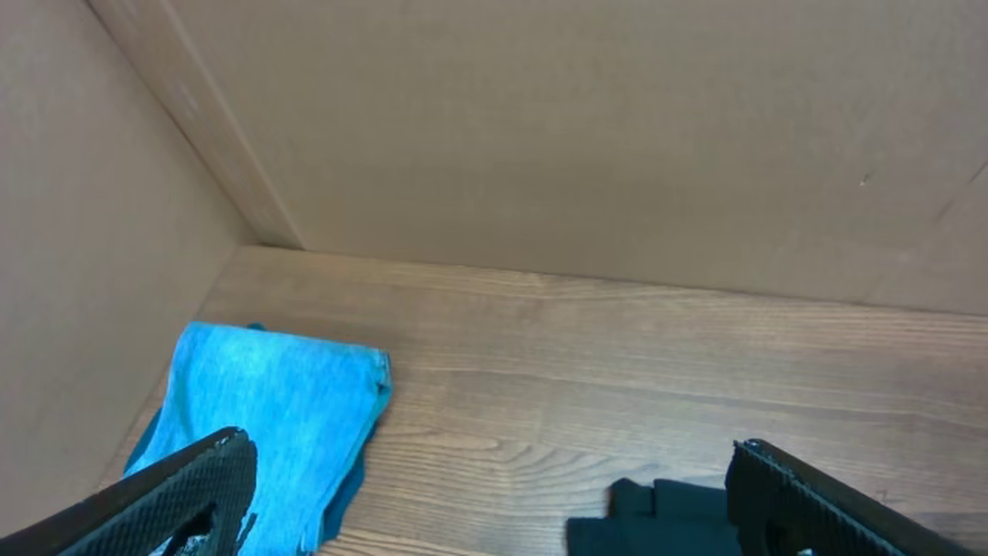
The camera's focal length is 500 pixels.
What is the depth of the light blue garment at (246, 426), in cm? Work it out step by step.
Actual size ~ 21.6 cm
Endpoints: (167, 394), (349, 468)
Size in pixels = sqrt((349 - 167)**2 + (468 - 394)**2) = 196 px
Depth = focal length * actual size / size in pixels = 500 * 21.6 / 196 = 55.1 cm
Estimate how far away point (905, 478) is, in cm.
55.4
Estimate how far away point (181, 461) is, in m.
0.076
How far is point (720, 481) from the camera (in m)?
0.565
